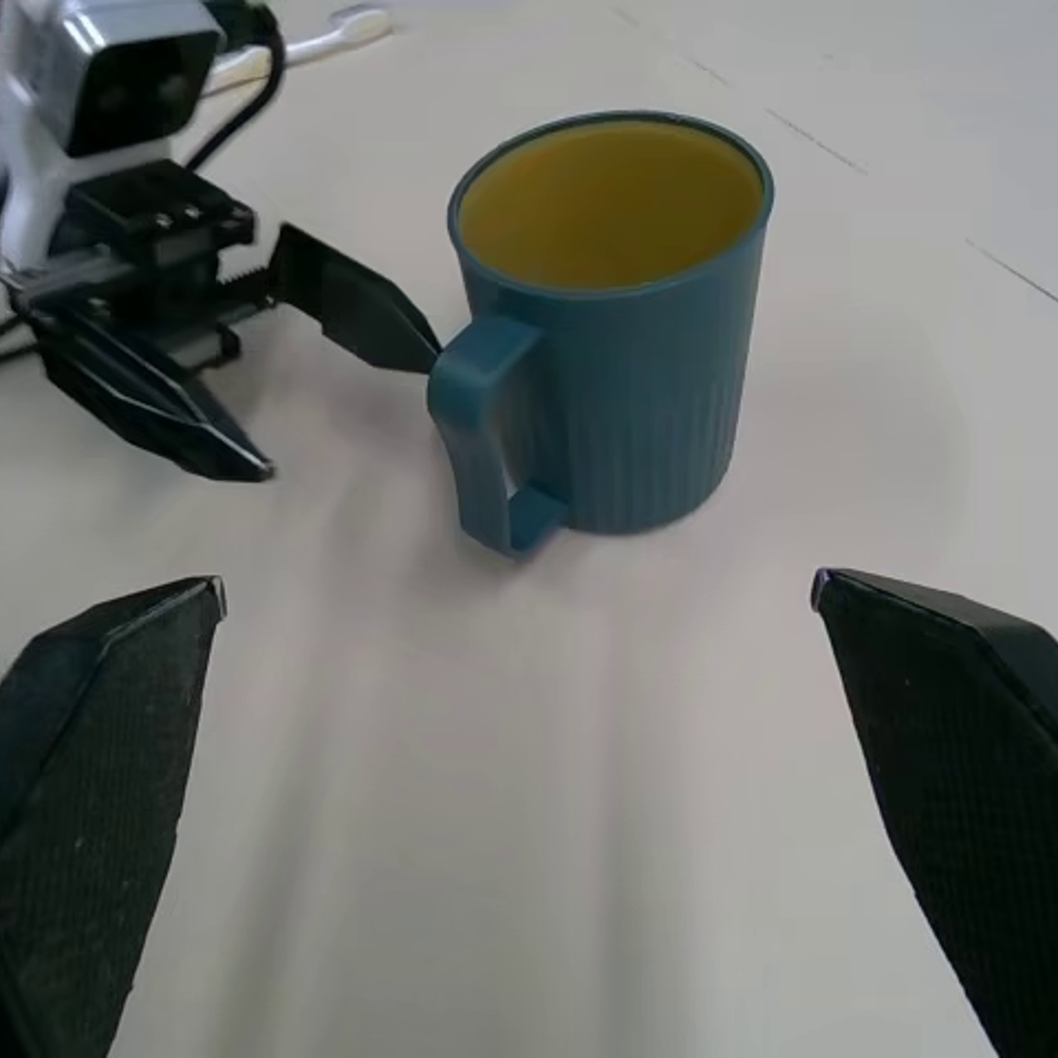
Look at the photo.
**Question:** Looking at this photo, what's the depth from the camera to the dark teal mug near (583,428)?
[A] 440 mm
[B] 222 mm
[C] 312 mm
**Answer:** B

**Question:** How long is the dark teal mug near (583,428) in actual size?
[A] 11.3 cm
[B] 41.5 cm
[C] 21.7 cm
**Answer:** A

